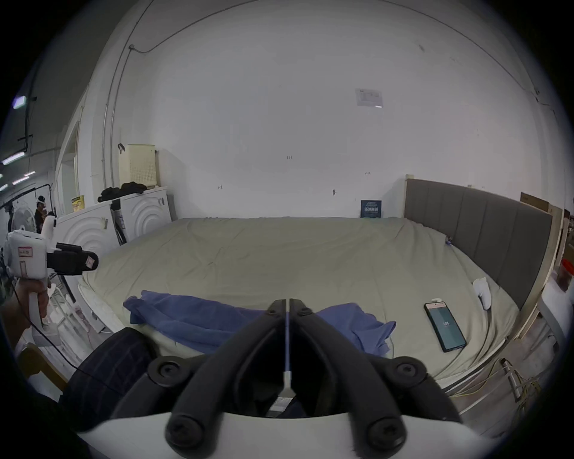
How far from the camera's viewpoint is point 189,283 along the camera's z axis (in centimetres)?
50.3

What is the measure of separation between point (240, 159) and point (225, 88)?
28.90 inches

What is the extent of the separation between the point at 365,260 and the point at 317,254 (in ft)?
0.642

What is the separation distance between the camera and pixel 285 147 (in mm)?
1234

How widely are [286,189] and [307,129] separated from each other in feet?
1.673

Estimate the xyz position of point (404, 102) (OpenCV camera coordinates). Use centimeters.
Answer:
(97.7, -105.1, 91.2)

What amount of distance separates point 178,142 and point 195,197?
2.087 feet

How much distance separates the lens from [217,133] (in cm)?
127.8

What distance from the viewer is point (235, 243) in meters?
0.809

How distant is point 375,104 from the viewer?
0.982m

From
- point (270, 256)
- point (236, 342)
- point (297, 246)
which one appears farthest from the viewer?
point (297, 246)

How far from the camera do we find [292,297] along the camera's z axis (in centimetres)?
44.5

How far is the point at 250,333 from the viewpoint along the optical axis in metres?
0.069

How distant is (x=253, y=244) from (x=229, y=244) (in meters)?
0.123

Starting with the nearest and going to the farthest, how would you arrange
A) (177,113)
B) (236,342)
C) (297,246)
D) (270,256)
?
(236,342), (270,256), (297,246), (177,113)

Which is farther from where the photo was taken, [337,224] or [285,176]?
[285,176]

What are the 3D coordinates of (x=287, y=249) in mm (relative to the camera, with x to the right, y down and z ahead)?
(0, 84, 735)

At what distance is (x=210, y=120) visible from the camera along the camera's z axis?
4.080ft

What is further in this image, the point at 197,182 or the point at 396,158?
the point at 197,182

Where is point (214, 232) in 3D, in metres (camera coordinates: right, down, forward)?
(-0.462, 0.017, 1.011)

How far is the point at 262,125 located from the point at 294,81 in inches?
18.82

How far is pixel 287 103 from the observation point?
1.110 m

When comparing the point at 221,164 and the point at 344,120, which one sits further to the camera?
the point at 221,164
